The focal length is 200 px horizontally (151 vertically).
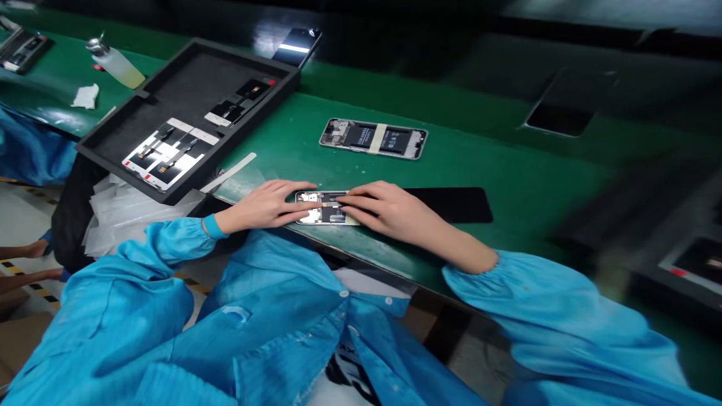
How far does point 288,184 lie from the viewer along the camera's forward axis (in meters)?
0.297

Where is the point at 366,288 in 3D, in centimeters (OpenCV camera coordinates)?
(1.0, 27.4, 52.4)

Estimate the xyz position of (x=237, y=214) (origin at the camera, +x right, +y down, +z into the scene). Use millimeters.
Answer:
(-180, 24, 262)

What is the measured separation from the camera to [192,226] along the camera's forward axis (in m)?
0.231

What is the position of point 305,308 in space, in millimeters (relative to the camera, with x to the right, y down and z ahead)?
(-78, 220, 301)

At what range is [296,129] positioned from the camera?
0.374m

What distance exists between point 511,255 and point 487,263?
0.132ft

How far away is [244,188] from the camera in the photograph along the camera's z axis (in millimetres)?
315

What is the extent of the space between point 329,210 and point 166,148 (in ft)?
1.156

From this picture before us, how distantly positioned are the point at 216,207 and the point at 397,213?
0.305m

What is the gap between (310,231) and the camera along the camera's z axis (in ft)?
1.091

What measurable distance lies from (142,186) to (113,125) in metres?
0.227

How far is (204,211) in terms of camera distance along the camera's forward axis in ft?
1.017

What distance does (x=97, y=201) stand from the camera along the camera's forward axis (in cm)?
29.9

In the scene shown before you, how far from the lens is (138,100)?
26.3 cm

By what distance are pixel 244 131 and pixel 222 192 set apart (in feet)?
0.583

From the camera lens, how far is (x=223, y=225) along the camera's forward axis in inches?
9.81
